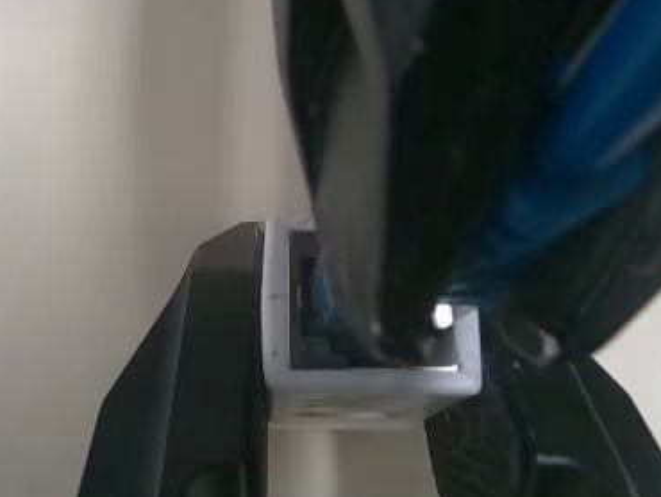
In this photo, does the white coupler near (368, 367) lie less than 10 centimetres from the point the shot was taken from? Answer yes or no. Yes.
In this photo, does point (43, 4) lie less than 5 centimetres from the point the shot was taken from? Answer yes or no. No.
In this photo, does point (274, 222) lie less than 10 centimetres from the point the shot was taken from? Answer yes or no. Yes.
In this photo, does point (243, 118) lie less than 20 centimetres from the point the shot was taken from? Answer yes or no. Yes.
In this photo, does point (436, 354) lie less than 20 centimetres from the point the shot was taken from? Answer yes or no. Yes.
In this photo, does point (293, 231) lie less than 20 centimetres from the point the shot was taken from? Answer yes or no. Yes.
